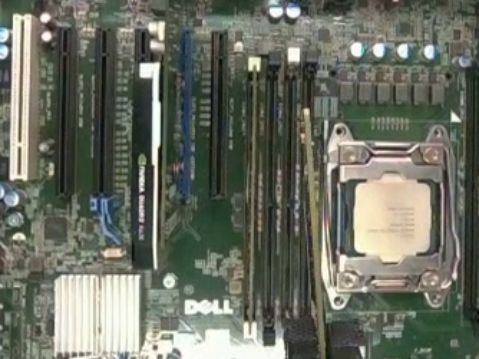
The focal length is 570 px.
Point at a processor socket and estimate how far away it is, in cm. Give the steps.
Pixel: (392, 214)
Opposite edges: (390, 142), (390, 292)
Apparent size = 292 − 142 = 150 px
Actual size ≈ 8.3 cm
Distance = focal length × actual size / apparent size = 570 × 8.3 / 150 = 31.5 cm
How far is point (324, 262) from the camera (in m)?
0.317
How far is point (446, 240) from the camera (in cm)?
32.0
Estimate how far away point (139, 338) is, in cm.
30.2
